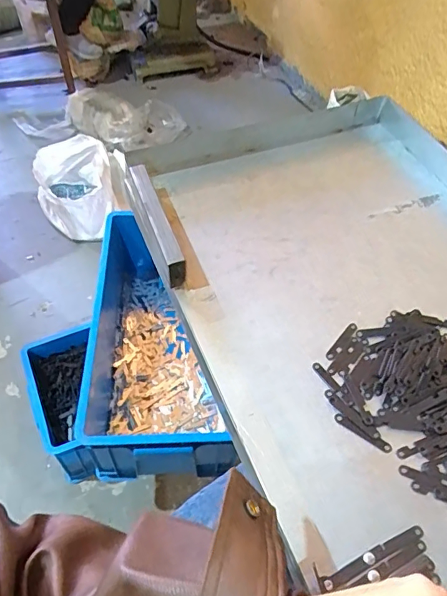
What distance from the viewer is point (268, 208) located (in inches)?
23.30

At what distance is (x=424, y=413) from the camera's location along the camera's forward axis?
416 mm

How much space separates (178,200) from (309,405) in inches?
12.33

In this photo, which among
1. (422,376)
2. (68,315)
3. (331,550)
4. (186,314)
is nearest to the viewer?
(331,550)

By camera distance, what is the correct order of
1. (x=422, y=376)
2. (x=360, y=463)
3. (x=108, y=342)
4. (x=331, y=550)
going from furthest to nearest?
(x=108, y=342)
(x=422, y=376)
(x=360, y=463)
(x=331, y=550)

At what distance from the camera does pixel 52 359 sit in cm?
118.1

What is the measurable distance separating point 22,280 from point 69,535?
1.408 m

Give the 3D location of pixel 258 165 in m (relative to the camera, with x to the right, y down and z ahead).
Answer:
(0.049, -0.185, 0.657)

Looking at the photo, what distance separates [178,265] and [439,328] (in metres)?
0.278

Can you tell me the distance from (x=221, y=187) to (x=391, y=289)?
256 millimetres

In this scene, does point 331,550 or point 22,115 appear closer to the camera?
point 331,550

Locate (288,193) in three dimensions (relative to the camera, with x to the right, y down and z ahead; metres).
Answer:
(0.085, -0.136, 0.610)

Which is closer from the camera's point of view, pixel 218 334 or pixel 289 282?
pixel 218 334

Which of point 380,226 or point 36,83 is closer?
point 380,226

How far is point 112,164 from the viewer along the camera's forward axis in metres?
1.820

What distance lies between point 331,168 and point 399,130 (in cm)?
15.2

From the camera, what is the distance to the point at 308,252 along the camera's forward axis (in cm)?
54.5

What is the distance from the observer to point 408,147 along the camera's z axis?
69.2 cm

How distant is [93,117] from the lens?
219.0 cm

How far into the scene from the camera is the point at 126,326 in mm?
1186

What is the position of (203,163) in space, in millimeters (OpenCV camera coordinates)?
(-28, -187, 653)

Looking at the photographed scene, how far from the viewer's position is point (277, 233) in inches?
22.24

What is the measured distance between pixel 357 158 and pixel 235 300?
32.4 centimetres
